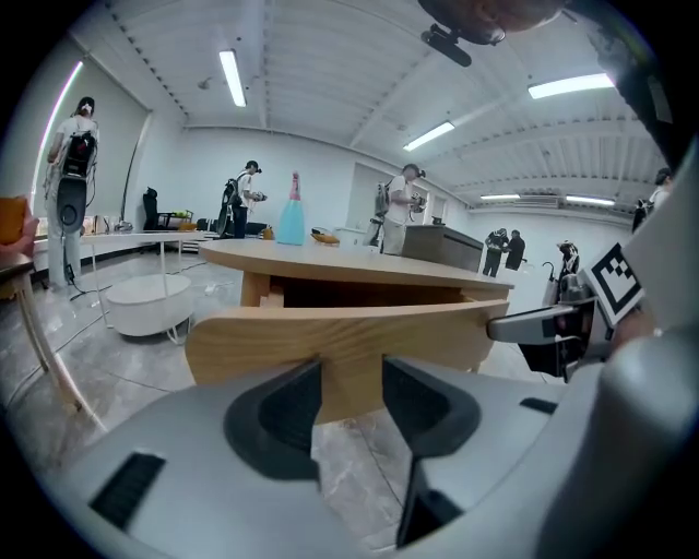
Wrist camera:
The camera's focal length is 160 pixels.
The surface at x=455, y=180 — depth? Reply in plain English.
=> The surface at x=455, y=180 sits 3.80 meters from the camera.
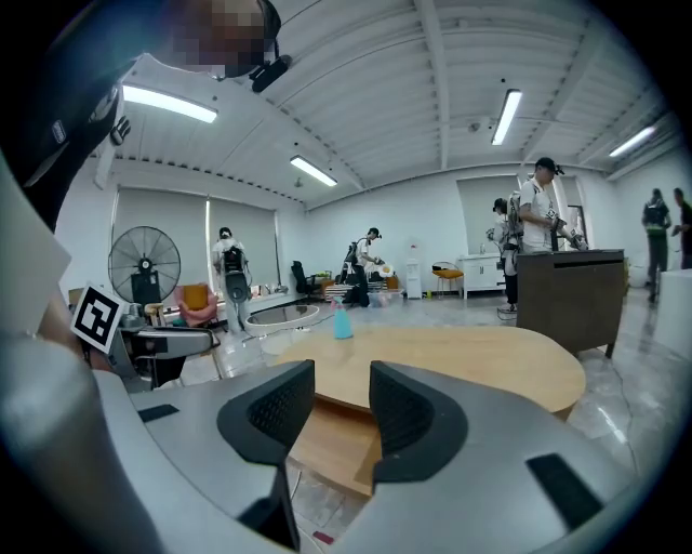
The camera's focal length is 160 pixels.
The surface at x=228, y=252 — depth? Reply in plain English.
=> The surface at x=228, y=252 sits 1.98 meters from the camera.
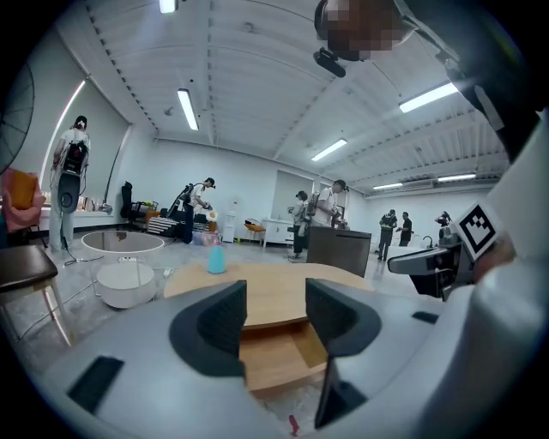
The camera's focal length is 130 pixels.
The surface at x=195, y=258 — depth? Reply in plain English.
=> The surface at x=195, y=258 sits 1.68 meters from the camera.
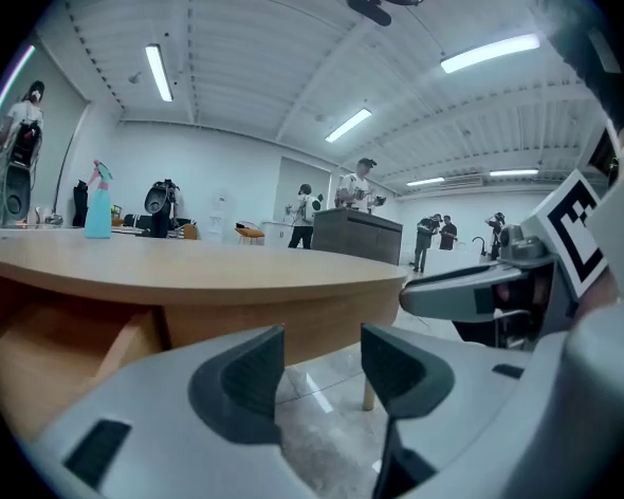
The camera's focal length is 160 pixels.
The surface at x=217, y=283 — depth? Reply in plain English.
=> The surface at x=217, y=283 sits 0.12 meters from the camera.
